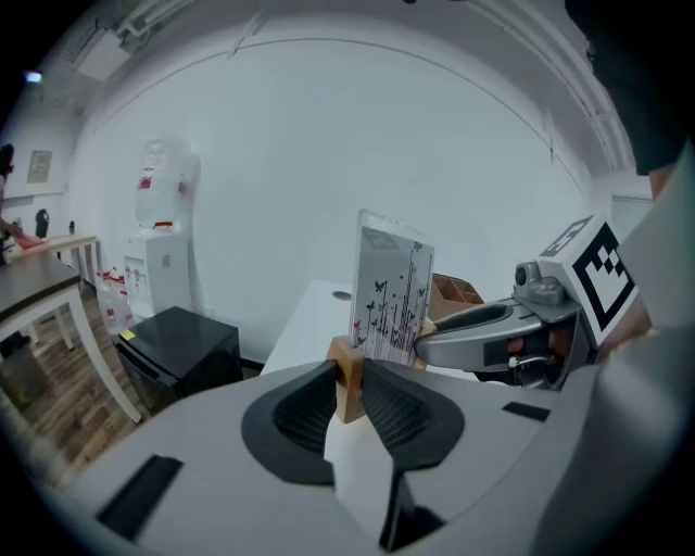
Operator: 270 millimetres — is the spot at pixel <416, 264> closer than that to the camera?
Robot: Yes.
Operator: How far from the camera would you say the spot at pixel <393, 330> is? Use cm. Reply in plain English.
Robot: The spot at pixel <393, 330> is at a depth of 11.9 centimetres.
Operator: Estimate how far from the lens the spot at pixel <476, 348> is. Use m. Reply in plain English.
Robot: Measured from the camera, the spot at pixel <476, 348> is 0.092 metres away.
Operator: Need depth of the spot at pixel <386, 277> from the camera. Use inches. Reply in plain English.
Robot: In camera coordinates, the spot at pixel <386, 277> has a depth of 4.4 inches.
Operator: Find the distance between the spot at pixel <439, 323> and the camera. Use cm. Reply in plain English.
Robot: The estimated depth of the spot at pixel <439, 323> from the camera is 16.0 centimetres.
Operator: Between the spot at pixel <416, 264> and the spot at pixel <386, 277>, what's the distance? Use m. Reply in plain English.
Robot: A straight line from the spot at pixel <416, 264> to the spot at pixel <386, 277> would be 0.032 metres long.
